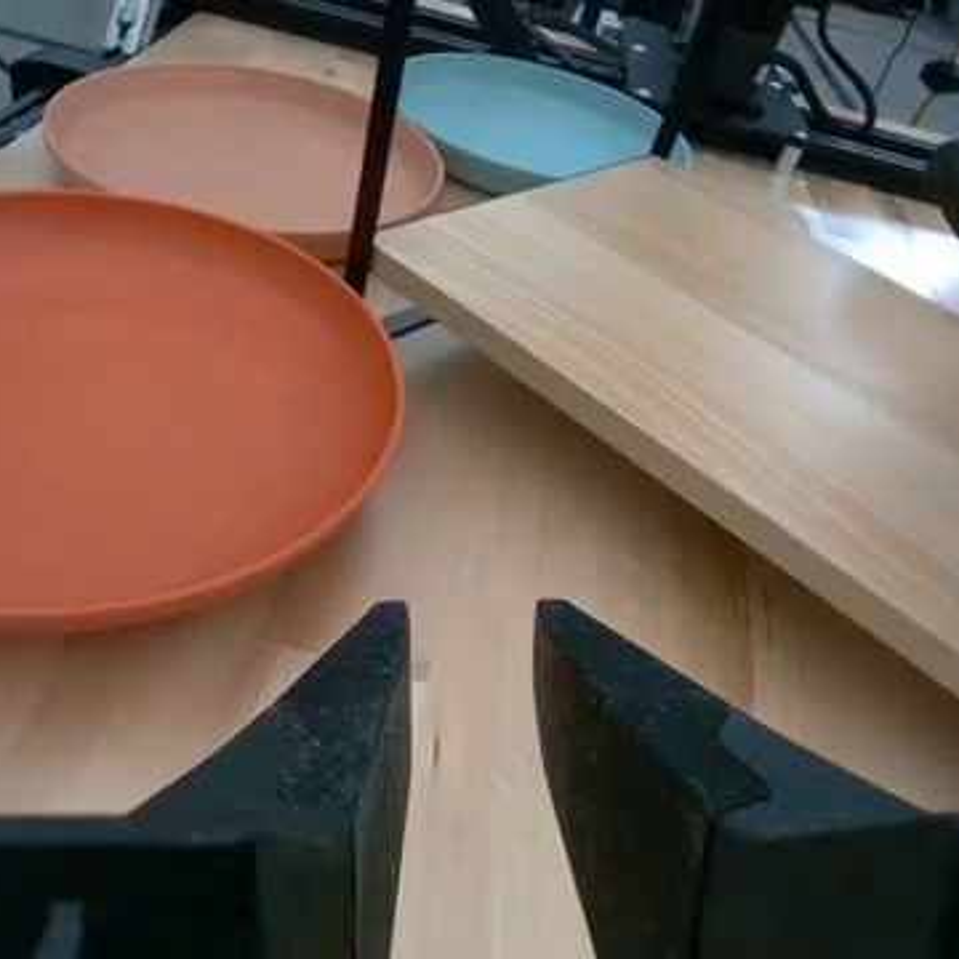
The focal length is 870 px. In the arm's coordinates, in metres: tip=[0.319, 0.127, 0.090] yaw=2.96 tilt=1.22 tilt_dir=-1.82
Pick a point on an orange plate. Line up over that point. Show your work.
Orange plate: pixel (35, 400)
Where the gripper would land: (360, 944)
Error right in the picture: about -0.108 m
Error up in the picture: about 0.148 m
Picture right, in the arm's axes = (cos(yaw), sin(yaw)) = (cos(2.96), sin(2.96)) = (-0.984, 0.181)
Picture up, in the arm's axes = (-sin(yaw), cos(yaw)) = (-0.181, -0.984)
Move = error right * picture right + error up * picture up = -0.108 * (-0.984, 0.181) + 0.148 * (-0.181, -0.984) = (0.079, -0.165) m
Target = tip + move = (0.319, 0.127) + (0.079, -0.165) = (0.398, -0.038) m
Length of the move = sqrt(0.079^2 + (-0.165)^2) = 0.183 m
Already lined up (within 0.02 m)? 0.183 >= 0.02, so no
